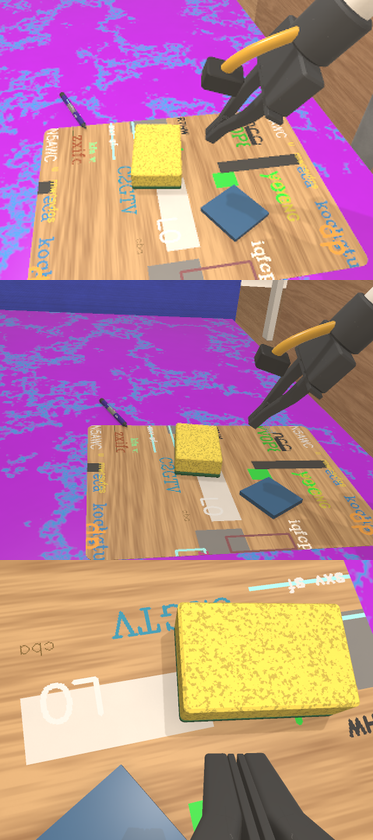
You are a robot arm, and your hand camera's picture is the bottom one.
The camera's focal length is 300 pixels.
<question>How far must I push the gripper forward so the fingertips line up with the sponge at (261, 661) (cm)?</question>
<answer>~9.6 centimeters</answer>
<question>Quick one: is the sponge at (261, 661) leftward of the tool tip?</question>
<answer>No</answer>
